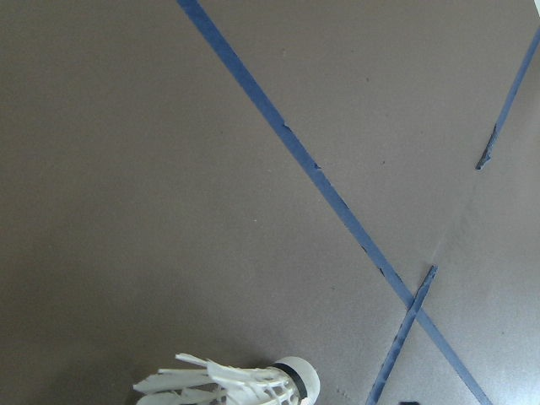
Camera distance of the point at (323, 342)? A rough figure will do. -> 9in
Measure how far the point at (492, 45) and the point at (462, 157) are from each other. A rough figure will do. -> 5in
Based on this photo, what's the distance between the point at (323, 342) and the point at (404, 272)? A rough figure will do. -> 4in
